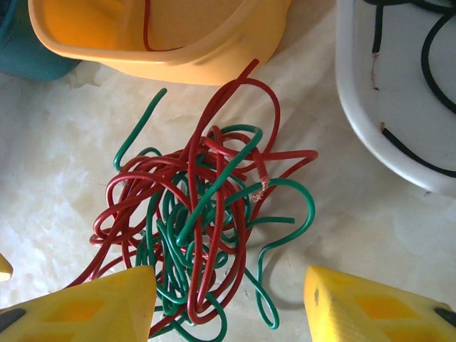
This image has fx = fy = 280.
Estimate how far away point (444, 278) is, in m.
0.134
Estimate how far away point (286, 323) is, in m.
0.161
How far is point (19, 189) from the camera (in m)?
0.267
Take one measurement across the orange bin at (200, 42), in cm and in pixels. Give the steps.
Actual size ≈ 14.0 cm
Opposite edges: (42, 42), (278, 42)
Apparent size = 278 − 42 = 236 px
